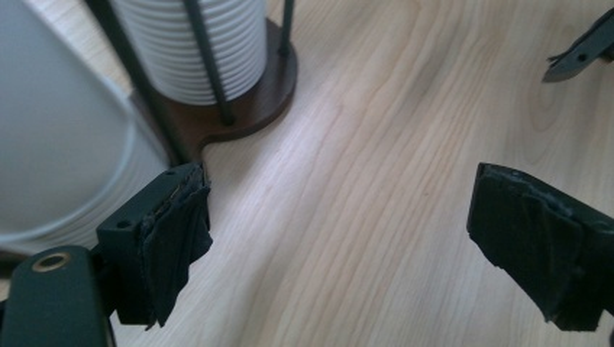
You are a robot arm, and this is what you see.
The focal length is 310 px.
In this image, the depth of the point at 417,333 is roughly 15.8 centimetres.
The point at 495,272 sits 17.5 centimetres from the camera.
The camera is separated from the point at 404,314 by 16.1 centimetres.
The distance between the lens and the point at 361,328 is 15.6 centimetres.
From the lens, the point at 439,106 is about 21.9 centimetres away.
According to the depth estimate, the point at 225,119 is 17.8 centimetres from the camera.
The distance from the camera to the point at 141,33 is 14.6 centimetres.
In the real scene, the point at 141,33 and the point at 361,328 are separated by 17.8 centimetres, point to point.
